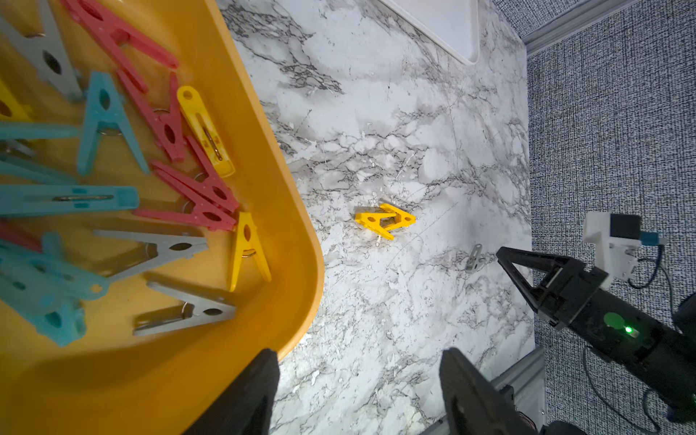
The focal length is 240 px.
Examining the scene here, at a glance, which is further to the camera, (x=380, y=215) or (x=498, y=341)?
(x=498, y=341)

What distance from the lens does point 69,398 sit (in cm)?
13.0

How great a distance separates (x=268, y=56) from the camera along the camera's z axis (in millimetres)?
205

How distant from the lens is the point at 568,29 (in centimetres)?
56.2

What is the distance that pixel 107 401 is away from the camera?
0.450 ft

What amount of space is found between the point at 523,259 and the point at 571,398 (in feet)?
1.598

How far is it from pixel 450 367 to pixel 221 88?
180 millimetres

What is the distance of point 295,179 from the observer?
21.7 cm

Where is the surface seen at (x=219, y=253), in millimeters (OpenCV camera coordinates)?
(-98, 22, 177)

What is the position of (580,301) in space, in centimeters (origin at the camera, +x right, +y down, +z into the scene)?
(23.3, 7.7, 24.9)

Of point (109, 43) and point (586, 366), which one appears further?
point (586, 366)

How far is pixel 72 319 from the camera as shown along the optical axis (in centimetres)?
12.6

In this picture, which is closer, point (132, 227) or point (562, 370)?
point (132, 227)

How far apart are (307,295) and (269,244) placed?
5.4 centimetres

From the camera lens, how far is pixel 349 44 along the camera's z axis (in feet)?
0.849

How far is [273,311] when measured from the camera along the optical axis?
0.568ft

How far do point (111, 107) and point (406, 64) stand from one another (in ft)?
0.986

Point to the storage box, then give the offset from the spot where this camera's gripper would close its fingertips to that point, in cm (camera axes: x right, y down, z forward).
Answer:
(260, 158), offset (-5.9, -8.7, 5.8)
